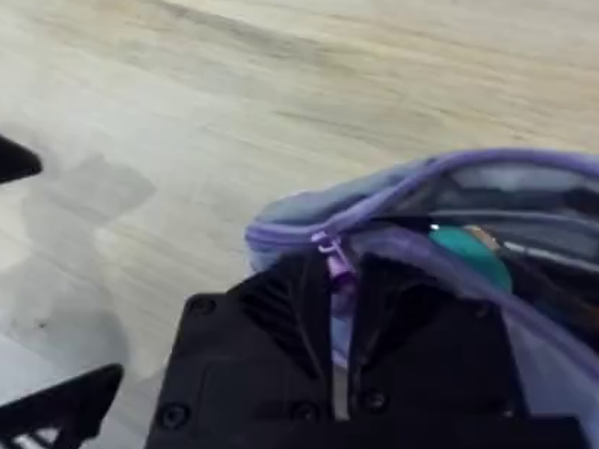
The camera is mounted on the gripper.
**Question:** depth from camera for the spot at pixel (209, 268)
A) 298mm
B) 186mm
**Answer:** A

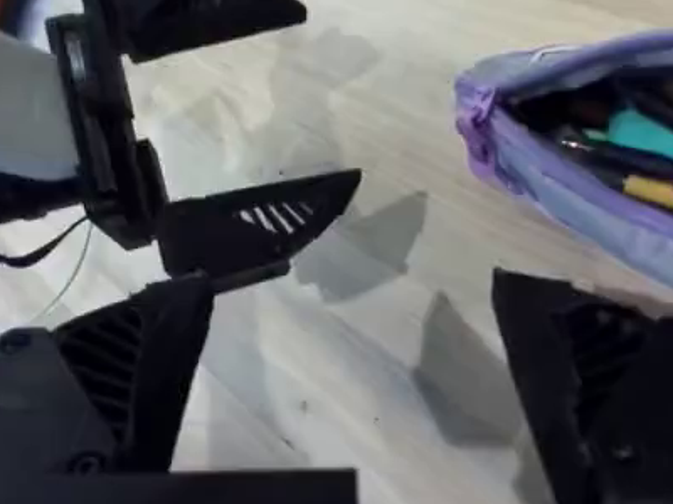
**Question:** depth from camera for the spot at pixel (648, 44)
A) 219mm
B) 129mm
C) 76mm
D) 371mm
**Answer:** A

